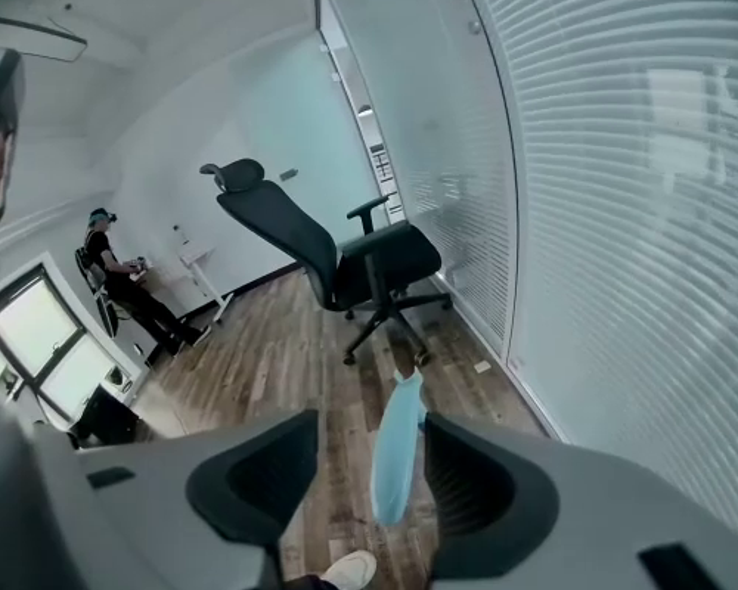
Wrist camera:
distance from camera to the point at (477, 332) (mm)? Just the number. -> 1016
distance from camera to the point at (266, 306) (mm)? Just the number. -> 2111
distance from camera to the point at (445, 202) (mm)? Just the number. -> 914
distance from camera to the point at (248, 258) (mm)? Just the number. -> 2422
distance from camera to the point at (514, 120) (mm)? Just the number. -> 374
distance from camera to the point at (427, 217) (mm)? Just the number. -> 1189
